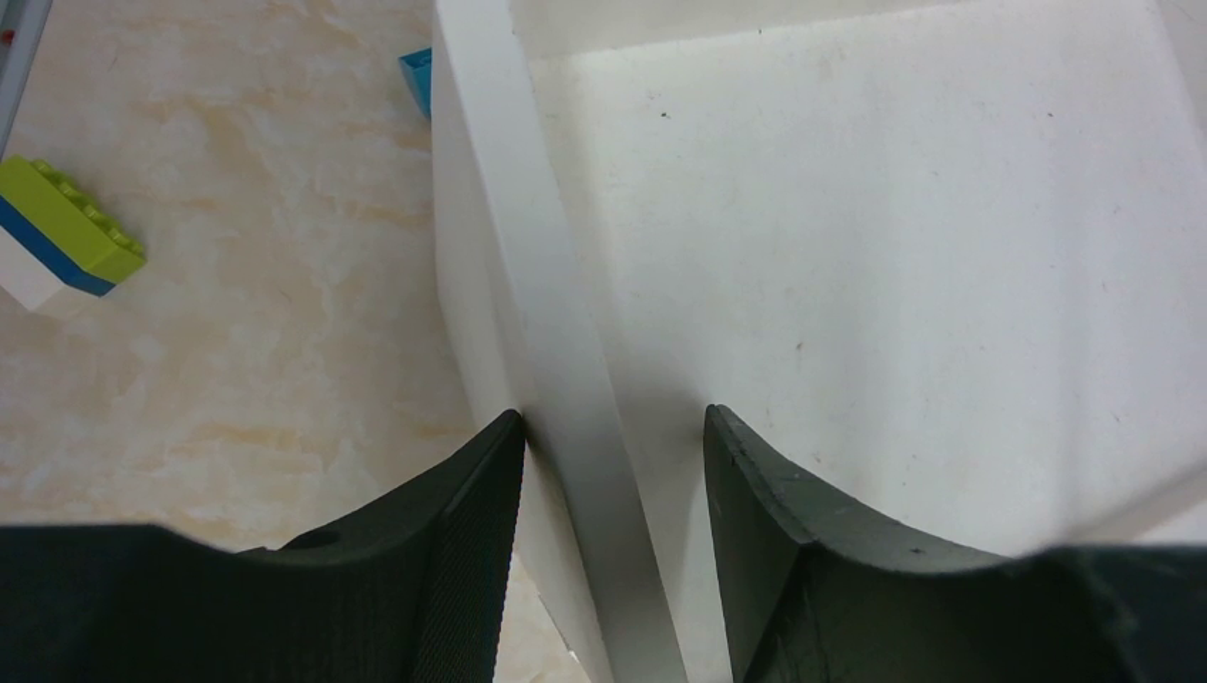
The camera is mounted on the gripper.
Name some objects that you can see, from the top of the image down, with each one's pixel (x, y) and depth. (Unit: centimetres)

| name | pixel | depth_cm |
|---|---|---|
| blue toy brick | [416, 67] | 37.8 |
| green toy brick | [41, 194] | 30.0 |

